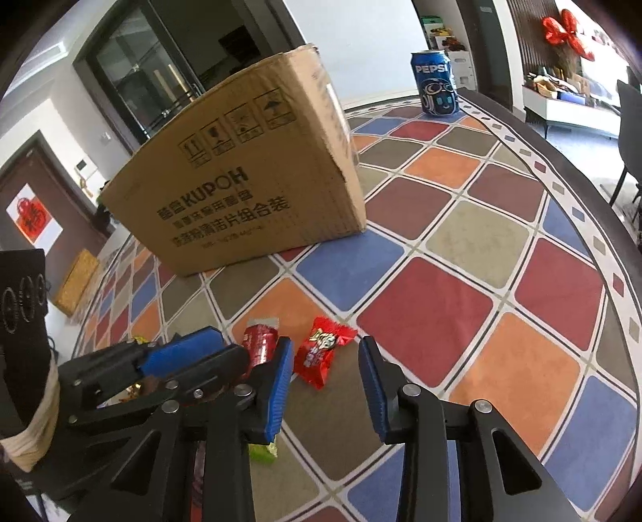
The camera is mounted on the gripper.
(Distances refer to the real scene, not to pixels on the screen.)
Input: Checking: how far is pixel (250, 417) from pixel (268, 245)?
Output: Around 16.9 cm
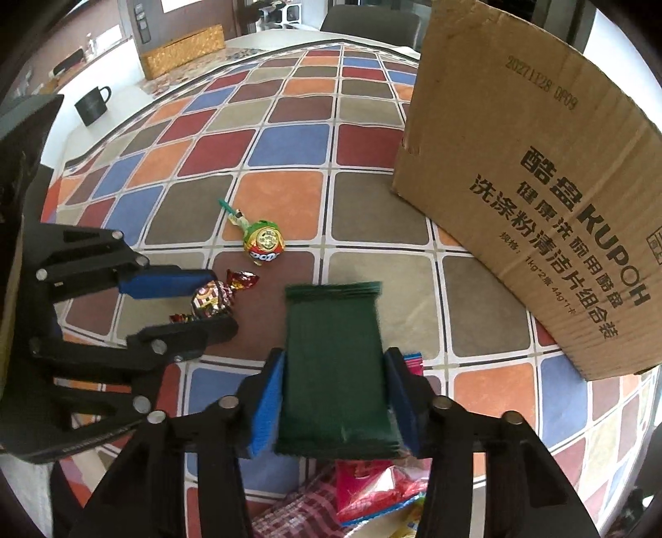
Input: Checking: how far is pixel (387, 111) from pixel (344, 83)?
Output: Around 10.0 cm
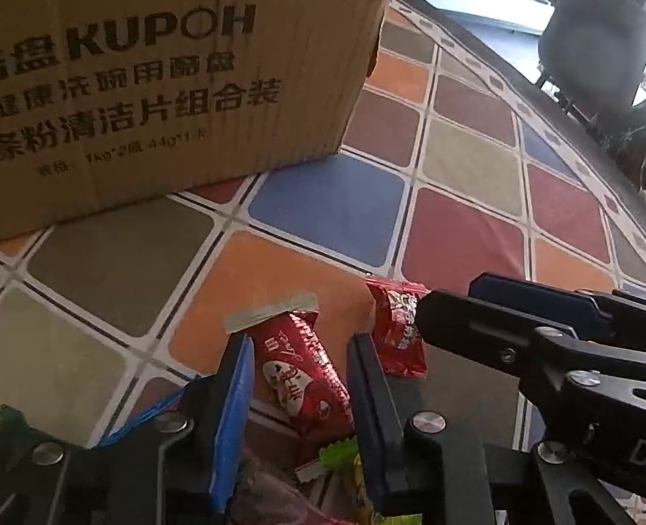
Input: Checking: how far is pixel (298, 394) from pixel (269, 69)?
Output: Around 12.0 cm
